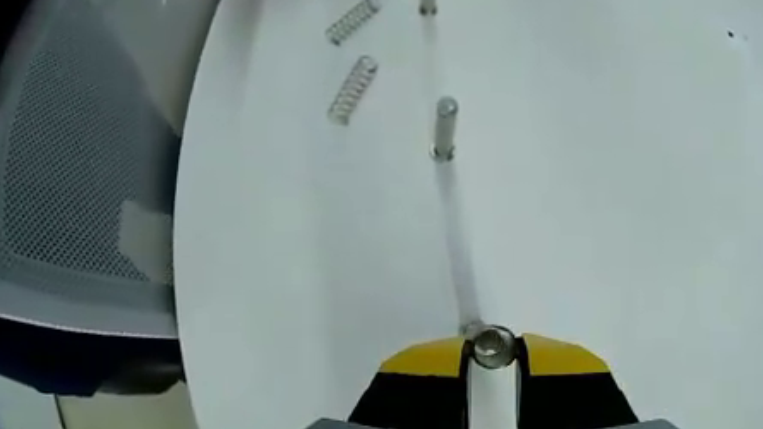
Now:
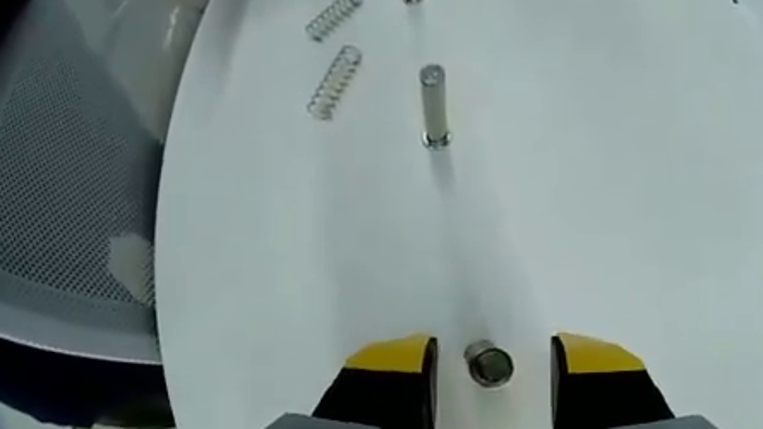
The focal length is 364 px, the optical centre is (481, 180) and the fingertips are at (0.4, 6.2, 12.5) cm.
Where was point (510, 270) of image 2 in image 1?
[498, 277]
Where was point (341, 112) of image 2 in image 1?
[355, 118]
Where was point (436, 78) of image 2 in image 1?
[450, 110]
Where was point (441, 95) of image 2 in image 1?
[452, 122]
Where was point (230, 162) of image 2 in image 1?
[249, 160]
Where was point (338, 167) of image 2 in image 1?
[352, 171]
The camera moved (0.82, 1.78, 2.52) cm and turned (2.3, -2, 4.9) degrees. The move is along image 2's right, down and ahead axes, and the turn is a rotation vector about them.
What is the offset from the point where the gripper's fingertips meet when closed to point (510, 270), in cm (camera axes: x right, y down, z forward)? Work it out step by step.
Same point in image 1: (498, 277)
Lens distortion: small
With the camera's turn undone = (498, 277) rotated by (-2.3, 2, -4.9) degrees = (520, 291)
Shift in y = 291 - 270 = 21 px
Pixels from centre = 291 - 180 = 111 px
Depth = (focal length * move down - pixels from centre * move ahead) / shift = (364 * 1.78 - 111 * 2.52) / 21 = (647.92 - 279.72) / 21 = 368.2 / 21 = 17.5 cm
Right of the camera = (x - centre x) * depth / focal length = (510 - 481) * 17.5 / 364 = 1.4 cm
Down from the camera = (y - centre y) * depth / focal length = (270 - 180) * 17.5 / 364 = 4.3 cm
Offset = (right, down, depth) - fingertips = (1.4, 4.3, 17.5) - (0.4, 6.2, 12.5) = (1.0, -1.9, 5.0) cm
Between the fingers? no
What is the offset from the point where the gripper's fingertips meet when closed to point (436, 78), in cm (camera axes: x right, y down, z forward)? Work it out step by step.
Same point in image 1: (450, 110)
Lens distortion: small
With the camera's turn undone = (450, 110) rotated by (-2.3, 2, -4.9) degrees = (458, 128)
Shift in y = 128 - 78 = 50 px
Pixels from centre = 128 - 180 = -52 px
Depth = (focal length * move down - pixels from centre * move ahead) / shift = (364 * 1.78 - (-52) * 2.52) / 50 = (647.92 - (-131.04)) / 50 = 778.96 / 50 = 15.6 cm
Right of the camera = (x - centre x) * depth / focal length = (436 - 481) * 15.6 / 364 = -1.9 cm
Down from the camera = (y - centre y) * depth / focal length = (78 - 180) * 15.6 / 364 = -4.4 cm
Offset = (right, down, depth) - fingertips = (-1.9, -4.4, 15.6) - (0.4, 6.2, 12.5) = (-2.3, -10.6, 3.1) cm
Between the fingers? no
